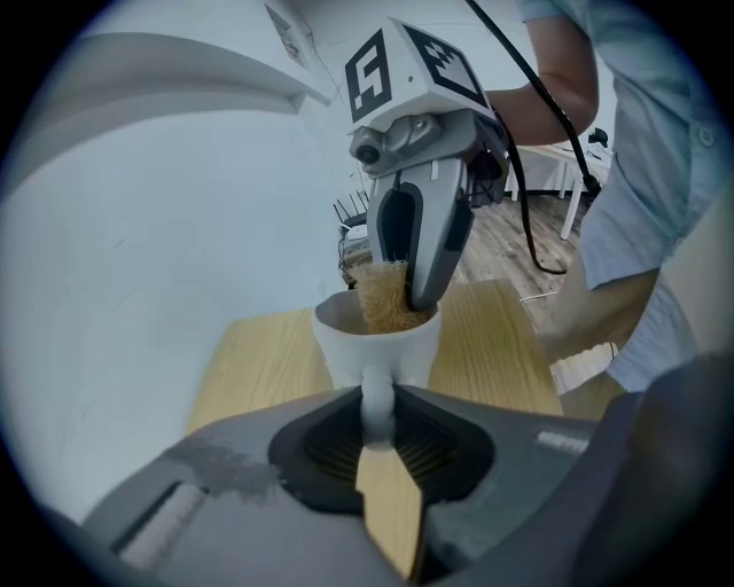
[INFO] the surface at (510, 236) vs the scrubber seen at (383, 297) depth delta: 146.5 cm
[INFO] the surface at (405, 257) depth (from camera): 14.7 cm
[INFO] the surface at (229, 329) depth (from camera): 37.3 cm
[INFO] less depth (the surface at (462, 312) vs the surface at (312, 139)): the surface at (462, 312)
